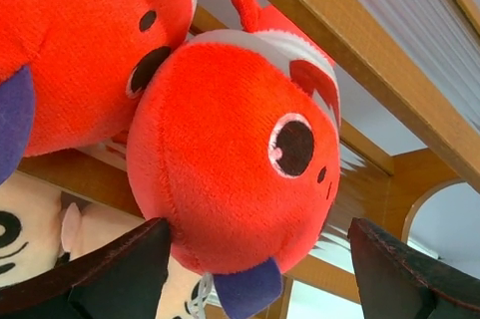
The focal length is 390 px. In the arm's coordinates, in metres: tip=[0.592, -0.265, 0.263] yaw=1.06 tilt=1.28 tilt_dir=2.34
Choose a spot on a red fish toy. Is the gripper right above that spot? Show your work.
Red fish toy: pixel (234, 150)
Where the gripper would land: (259, 225)
Offset right in the image ≈ -0.022 m
Offset up in the image ≈ 0.022 m
Image right, in the arm's axes = (cos(yaw), sin(yaw)) = (cos(1.06), sin(1.06)) = (0.489, 0.872)
Image up, in the arm's axes = (-sin(yaw), cos(yaw)) = (-0.872, 0.489)
Move = offset right · image right + offset up · image up = -0.022 · (0.489, 0.872) + 0.022 · (-0.872, 0.489) = (-0.030, -0.008) m
Goal = tip + move = (0.592, -0.265) + (-0.030, -0.008) = (0.562, -0.273) m
Length of the move = √((-0.030)² + (-0.008)²) = 0.031 m
Lined up (within 0.02 m)? 0.031 ≥ 0.02, so no
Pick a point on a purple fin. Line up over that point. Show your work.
Purple fin: pixel (244, 292)
Where the gripper would land: (259, 225)
Offset right in the image ≈ 0.006 m (measured in the arm's xy plane; from this camera angle, the point appears left of the landing spot)
Offset up in the image ≈ -0.024 m
Image right, in the arm's axes = (cos(yaw), sin(yaw)) = (cos(1.06), sin(1.06)) = (0.489, 0.872)
Image up, in the arm's axes = (-sin(yaw), cos(yaw)) = (-0.872, 0.489)
Move = offset right · image right + offset up · image up = 0.006 · (0.489, 0.872) + (-0.024) · (-0.872, 0.489) = (0.024, -0.007) m
Goal = tip + move = (0.592, -0.265) + (0.024, -0.007) = (0.616, -0.272) m
Length of the move = √(0.024² + (-0.007)²) = 0.025 m
Lined up to begin with (within 0.02 m)? 0.025 ≥ 0.02, so no
